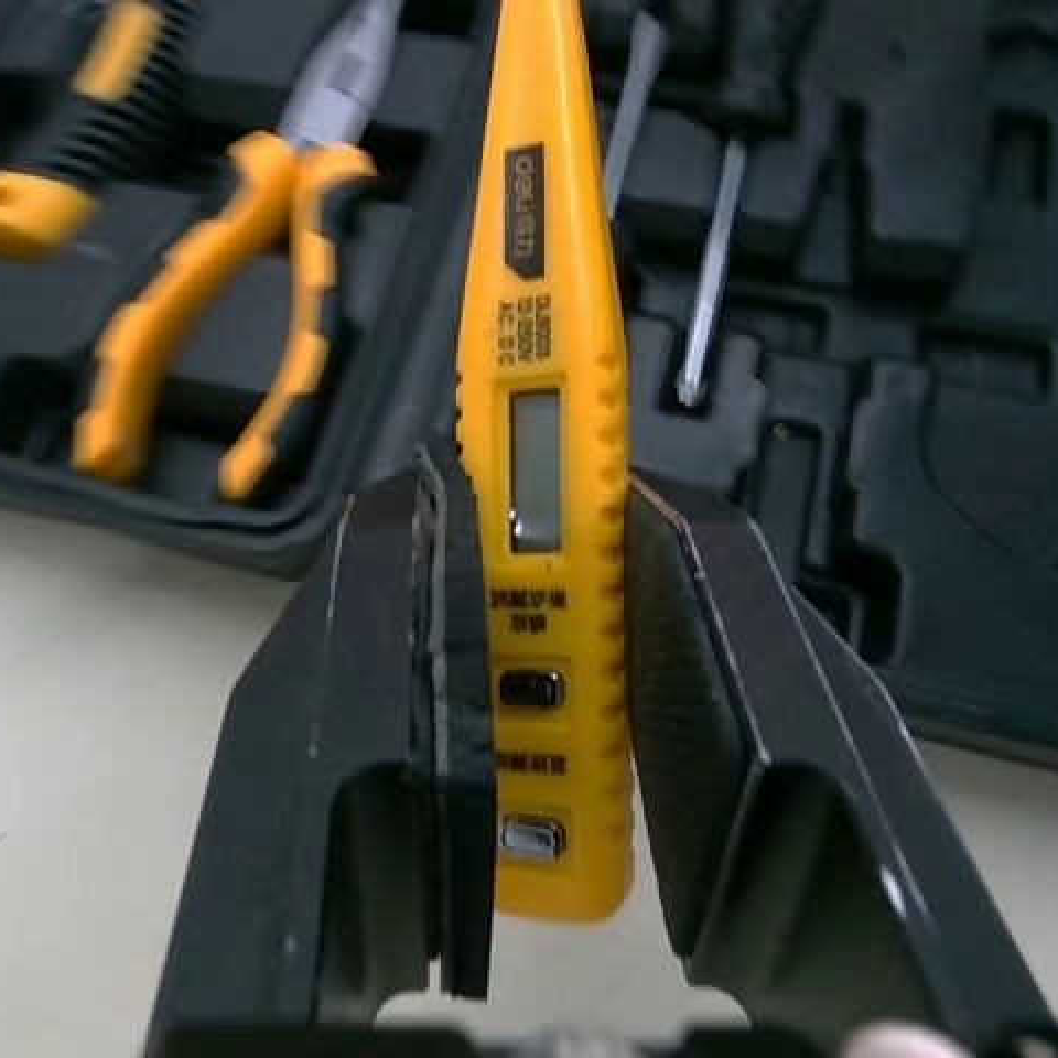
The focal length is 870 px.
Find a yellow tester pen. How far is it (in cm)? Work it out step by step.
Position in the image: (543, 424)
Edge pixels: (464, 461), (627, 459)
Apparent span = √((627 - 464)² + (461 - 459)²) = 163 px
Actual span ≈ 1.7 cm
Depth = focal length × actual span / apparent span = 870 × 1.7 / 163 = 9.1 cm
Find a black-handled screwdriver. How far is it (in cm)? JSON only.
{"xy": [770, 54], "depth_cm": 21.7}
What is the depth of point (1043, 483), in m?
0.176
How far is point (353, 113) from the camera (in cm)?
21.4
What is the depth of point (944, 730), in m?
0.152
